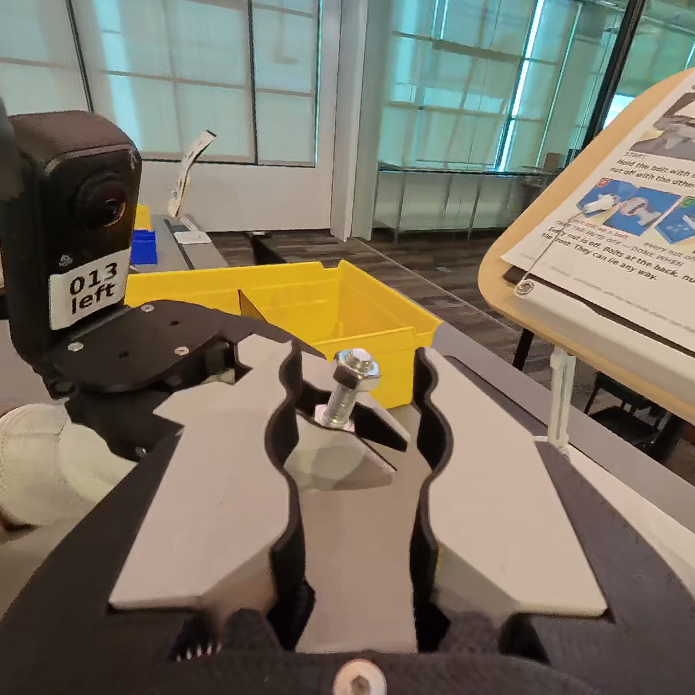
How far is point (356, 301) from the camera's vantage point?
1.855ft

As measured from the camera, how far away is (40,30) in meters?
3.987

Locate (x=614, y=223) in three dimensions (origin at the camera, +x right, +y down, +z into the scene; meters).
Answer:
(0.184, -0.083, 0.304)

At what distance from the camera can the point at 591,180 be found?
1.110ft

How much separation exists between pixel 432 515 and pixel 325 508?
11.11 inches

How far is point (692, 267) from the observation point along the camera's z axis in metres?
0.252

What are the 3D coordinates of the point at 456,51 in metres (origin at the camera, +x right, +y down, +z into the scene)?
(1.253, -3.318, 5.289)

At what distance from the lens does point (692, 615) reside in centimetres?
5.6

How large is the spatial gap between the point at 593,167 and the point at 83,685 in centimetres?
41.0

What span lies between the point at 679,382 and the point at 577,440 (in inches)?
10.09

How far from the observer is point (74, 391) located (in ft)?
0.575

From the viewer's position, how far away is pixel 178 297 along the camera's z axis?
1.653ft

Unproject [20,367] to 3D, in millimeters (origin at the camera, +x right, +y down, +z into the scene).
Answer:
(-360, 26, 487)

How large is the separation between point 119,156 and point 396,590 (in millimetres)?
281

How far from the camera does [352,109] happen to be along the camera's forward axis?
16.492 feet

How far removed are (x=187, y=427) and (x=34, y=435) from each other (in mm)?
174

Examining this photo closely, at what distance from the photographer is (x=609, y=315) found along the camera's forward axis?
10.41 inches
